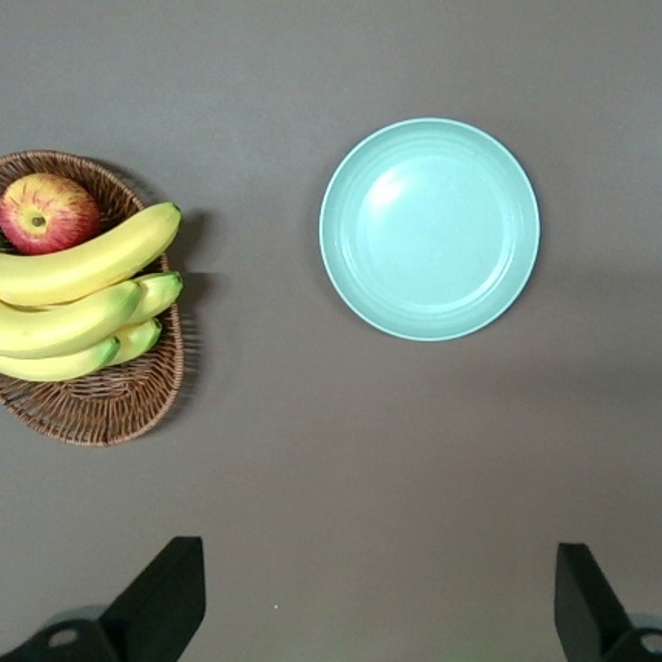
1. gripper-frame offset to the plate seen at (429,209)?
2.0 centimeters to the right; 15.9 centimeters up; 40.6 centimeters forward.
